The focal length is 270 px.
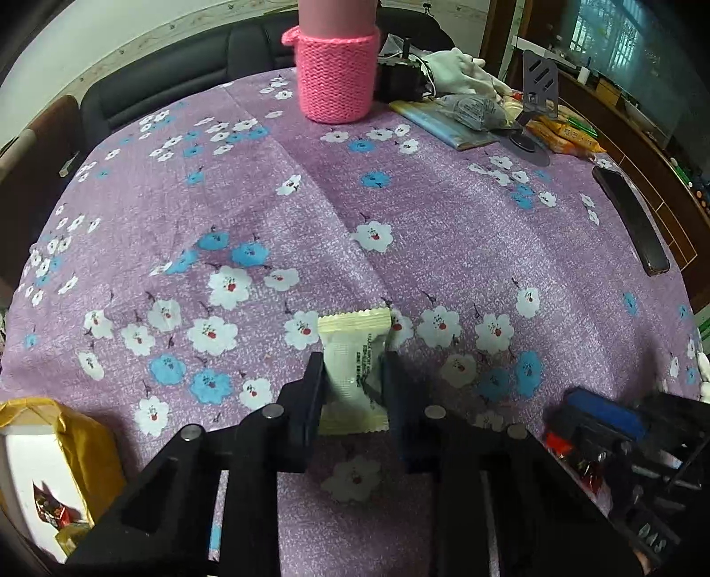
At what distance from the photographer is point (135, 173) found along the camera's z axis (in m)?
0.206

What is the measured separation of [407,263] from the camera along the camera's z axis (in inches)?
5.94

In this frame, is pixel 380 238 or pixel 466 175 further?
pixel 466 175

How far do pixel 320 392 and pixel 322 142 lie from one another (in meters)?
0.207

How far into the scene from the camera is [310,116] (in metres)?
0.231

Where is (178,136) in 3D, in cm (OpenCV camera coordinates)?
(-20.8, -18.8, 23.8)

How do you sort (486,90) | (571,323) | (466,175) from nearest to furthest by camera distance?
(571,323) → (466,175) → (486,90)

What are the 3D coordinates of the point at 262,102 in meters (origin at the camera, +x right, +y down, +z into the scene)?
(-0.110, -0.233, 0.263)

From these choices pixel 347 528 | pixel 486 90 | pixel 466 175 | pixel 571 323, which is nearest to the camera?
pixel 347 528

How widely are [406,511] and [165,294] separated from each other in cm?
16.1

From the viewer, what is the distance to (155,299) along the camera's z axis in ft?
0.391

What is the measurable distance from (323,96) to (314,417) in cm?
25.3

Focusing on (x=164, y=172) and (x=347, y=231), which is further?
(x=164, y=172)

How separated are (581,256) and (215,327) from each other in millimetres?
263

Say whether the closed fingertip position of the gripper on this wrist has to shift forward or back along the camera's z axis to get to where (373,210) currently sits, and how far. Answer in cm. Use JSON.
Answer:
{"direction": "forward", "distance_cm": 3.8}

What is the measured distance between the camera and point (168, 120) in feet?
0.865

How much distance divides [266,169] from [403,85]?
0.196 meters

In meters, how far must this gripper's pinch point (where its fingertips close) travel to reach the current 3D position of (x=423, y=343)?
0.037

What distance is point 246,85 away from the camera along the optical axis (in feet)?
0.947

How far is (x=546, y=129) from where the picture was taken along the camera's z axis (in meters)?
0.237

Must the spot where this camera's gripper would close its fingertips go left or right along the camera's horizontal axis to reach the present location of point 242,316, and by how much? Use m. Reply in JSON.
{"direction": "left", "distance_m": 0.055}

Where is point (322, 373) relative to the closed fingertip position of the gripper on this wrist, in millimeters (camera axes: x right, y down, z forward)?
(-12, -3, -26)

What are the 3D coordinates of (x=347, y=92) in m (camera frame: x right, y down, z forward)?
(-0.004, -0.183, 0.201)

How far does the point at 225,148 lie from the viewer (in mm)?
215

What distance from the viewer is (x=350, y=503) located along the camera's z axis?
0.095 m

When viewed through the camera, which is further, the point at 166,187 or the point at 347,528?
the point at 166,187

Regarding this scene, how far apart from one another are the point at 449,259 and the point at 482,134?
0.615ft
